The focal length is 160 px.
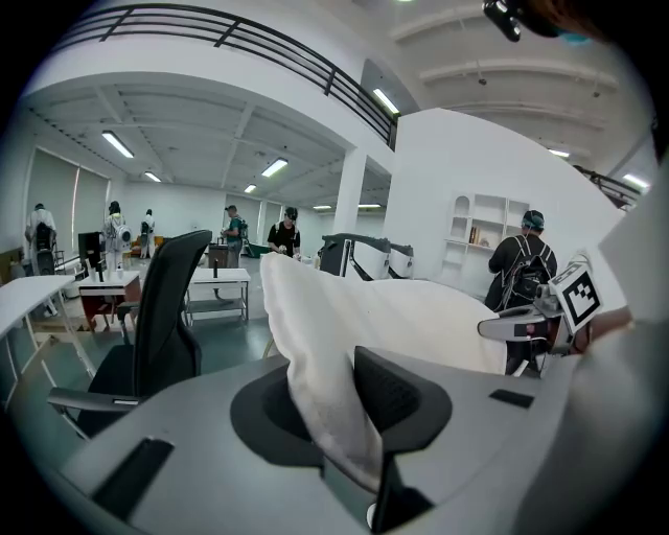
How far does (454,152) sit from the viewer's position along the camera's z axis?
167.9 centimetres

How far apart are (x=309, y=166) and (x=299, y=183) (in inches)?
35.76

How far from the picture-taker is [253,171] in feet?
12.42

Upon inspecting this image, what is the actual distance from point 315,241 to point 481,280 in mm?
4645

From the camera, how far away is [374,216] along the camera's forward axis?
186.79 inches

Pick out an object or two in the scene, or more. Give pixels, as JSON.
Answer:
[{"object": "cushion", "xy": [336, 387]}]

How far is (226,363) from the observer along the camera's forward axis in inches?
39.13

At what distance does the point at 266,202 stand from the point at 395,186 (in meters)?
4.46

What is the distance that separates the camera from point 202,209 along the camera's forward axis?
427.6 cm

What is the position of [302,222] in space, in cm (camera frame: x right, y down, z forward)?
(-115.6, -155.9, 506.4)

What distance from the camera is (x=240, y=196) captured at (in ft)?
15.75

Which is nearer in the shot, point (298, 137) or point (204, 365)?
point (204, 365)

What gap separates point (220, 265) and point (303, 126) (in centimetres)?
366.8

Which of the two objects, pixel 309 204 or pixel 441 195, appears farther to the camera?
pixel 309 204

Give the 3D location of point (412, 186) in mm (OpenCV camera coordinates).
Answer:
(1203, -1328, 2237)

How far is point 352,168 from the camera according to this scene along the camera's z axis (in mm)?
2001

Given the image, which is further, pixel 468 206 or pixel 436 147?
pixel 436 147

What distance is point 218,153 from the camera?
2.58 metres
